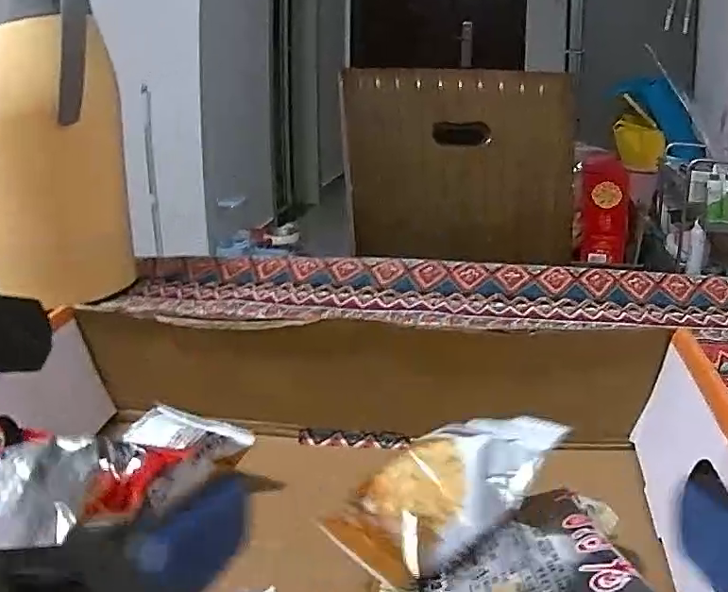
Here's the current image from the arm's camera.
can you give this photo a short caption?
snack packets in an open cardboard box
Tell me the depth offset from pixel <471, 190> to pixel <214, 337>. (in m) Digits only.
-0.771
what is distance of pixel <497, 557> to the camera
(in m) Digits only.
0.189
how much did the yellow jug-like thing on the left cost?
the photo doesn't show a price for it, so i can't tell.
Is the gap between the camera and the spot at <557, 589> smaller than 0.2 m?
Yep
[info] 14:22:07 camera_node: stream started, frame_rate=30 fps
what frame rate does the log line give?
30 fps
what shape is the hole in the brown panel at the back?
a rounded, elongated slot
